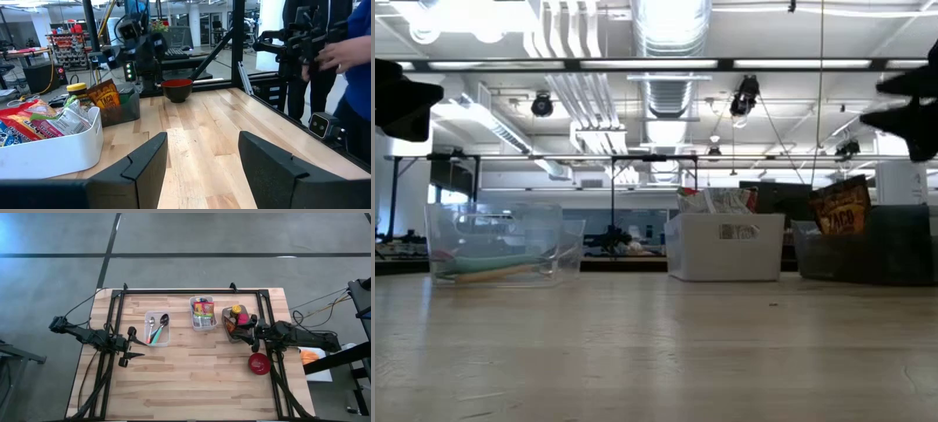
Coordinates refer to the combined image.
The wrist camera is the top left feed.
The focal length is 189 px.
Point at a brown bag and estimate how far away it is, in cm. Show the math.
Position in the image: (104, 92)
Endpoints: (98, 83), (108, 107)
Apparent span = √((108 - 98)² + (107 - 83)²) = 26 px
Physical span ≈ 6.7 cm
Depth = focal length · physical span / apparent span = 189 · 6.7 / 26 = 48.7 cm
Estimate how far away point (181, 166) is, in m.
0.355
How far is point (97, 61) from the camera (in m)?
0.587
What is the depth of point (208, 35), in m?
4.041
